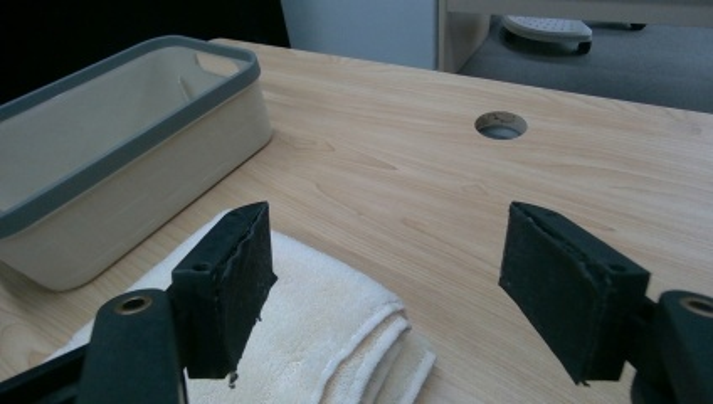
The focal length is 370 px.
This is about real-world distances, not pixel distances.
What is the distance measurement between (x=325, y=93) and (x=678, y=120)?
1.194 ft

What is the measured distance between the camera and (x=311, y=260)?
0.677ft

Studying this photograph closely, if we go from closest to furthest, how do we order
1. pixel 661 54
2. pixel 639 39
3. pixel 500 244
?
1. pixel 500 244
2. pixel 661 54
3. pixel 639 39

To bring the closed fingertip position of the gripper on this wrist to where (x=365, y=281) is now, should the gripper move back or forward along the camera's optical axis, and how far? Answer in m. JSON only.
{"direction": "forward", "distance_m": 0.082}

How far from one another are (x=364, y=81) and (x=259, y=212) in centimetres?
41.0

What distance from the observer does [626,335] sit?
66 millimetres

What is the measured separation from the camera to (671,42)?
5.049 ft

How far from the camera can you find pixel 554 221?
83mm

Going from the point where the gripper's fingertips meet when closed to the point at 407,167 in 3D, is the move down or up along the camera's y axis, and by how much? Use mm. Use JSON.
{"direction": "up", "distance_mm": 38}

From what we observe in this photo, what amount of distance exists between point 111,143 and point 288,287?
35.8 cm

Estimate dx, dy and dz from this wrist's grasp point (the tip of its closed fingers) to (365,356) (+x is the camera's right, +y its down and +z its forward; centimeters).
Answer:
(-0.4, 6.5, 5.7)

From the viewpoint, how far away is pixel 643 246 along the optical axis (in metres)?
0.25

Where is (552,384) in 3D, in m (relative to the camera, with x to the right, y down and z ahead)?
(0.107, 0.099, 0.197)

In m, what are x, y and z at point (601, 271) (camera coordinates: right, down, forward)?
(0.044, 0.013, 0.065)

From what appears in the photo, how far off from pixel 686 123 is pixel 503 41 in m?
1.66

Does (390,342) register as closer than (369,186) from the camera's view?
Yes

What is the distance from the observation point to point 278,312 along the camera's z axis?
0.638 feet

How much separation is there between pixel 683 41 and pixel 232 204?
80.00 inches

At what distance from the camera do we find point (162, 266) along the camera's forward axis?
0.725ft

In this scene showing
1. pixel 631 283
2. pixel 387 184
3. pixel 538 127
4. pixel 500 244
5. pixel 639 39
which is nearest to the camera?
pixel 631 283

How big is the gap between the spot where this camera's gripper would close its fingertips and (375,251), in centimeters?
16.7

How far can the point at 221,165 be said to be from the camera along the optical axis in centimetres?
35.2

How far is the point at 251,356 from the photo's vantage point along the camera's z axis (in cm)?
18.3

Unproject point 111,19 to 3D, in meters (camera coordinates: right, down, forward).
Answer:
(-0.682, -0.509, 1.012)

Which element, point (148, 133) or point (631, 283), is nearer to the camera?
point (631, 283)

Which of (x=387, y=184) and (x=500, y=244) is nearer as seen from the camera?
(x=500, y=244)

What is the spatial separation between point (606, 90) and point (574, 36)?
33.0cm
